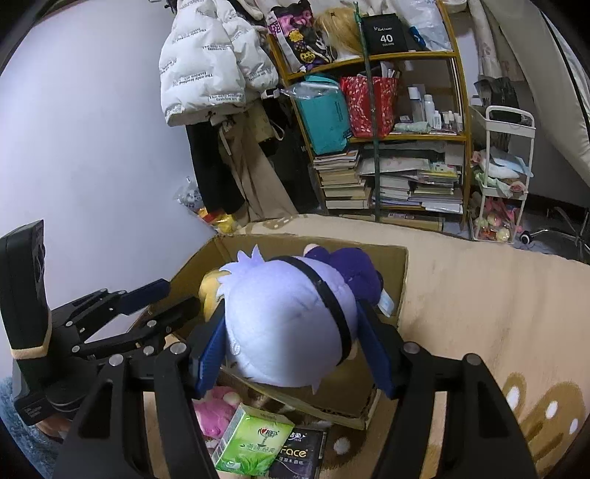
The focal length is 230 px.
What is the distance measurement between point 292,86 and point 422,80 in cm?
58.6

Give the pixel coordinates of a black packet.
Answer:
(299, 457)

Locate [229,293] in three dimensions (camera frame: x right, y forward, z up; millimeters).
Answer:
(-30, 100, -23)

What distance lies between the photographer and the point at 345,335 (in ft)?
0.310

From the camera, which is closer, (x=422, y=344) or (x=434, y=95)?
(x=422, y=344)

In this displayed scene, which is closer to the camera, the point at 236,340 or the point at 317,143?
the point at 236,340

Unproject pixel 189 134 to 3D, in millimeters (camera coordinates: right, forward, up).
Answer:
(-459, 842, 484)

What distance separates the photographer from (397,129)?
2.432ft

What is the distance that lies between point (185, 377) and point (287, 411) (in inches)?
7.62

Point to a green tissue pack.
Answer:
(255, 443)

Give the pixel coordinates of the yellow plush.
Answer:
[208, 291]

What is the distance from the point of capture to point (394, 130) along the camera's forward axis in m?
0.749

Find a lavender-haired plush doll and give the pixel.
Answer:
[287, 316]

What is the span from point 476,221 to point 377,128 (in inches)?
21.87

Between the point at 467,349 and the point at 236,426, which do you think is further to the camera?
the point at 467,349

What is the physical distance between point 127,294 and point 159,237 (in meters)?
1.023

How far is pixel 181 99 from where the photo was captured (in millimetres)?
527

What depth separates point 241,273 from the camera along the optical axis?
0.109m

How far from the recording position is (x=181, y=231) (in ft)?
3.656

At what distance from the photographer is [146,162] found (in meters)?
0.885

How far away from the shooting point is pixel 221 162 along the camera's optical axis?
0.913 meters
